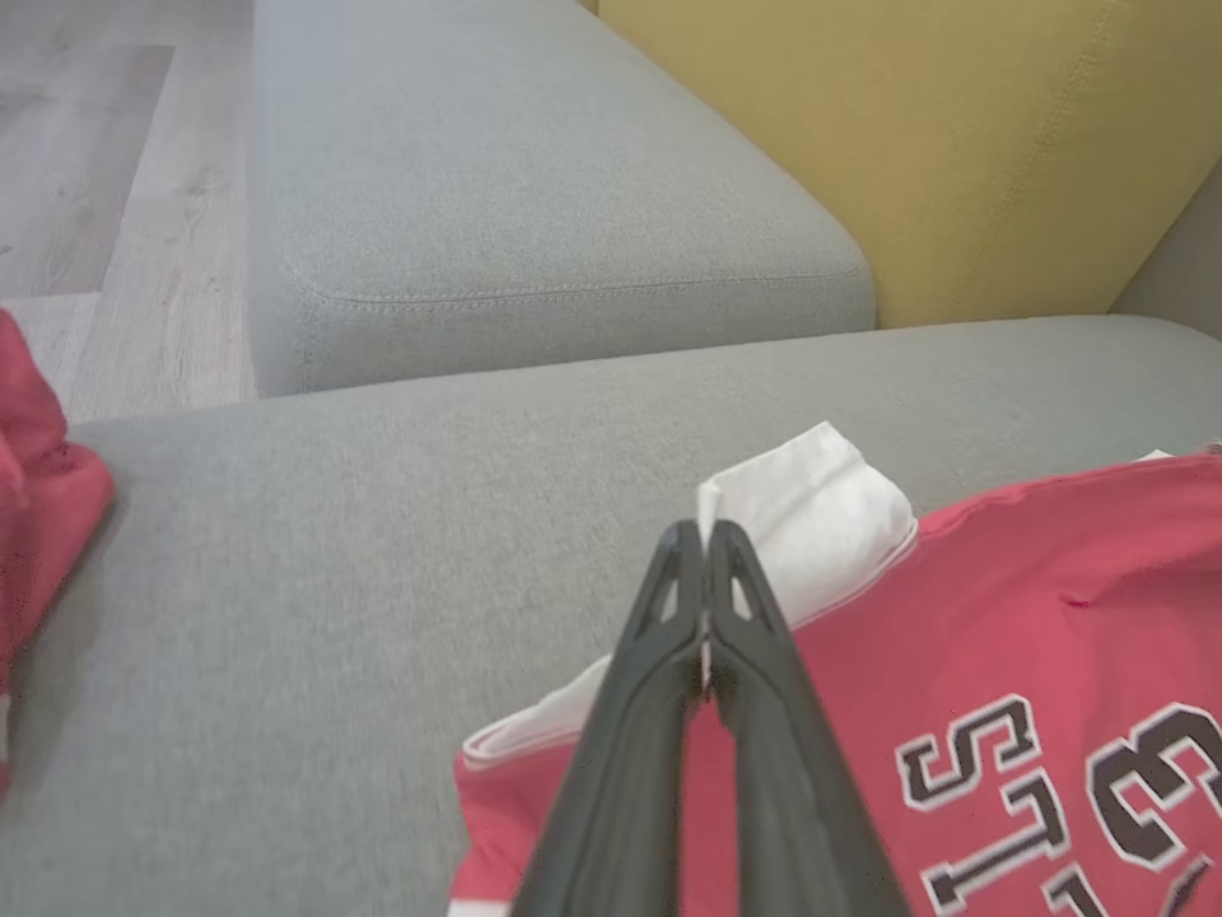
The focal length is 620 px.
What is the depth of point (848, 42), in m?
0.68
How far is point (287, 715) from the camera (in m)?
0.20
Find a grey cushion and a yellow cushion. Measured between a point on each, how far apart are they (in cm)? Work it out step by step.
Grey cushion: pixel (518, 214), depth: about 50.3 cm
Yellow cushion: pixel (999, 129), depth: about 54.8 cm
Gap across the image: about 42.7 cm
Depth gap = 54.8 - 50.3 = 4.5 cm
Distance = sqrt(gap across the image^2 + depth gap^2) = sqrt(42.7^2 + 4.5^2) = 42.9 cm
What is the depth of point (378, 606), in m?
0.23
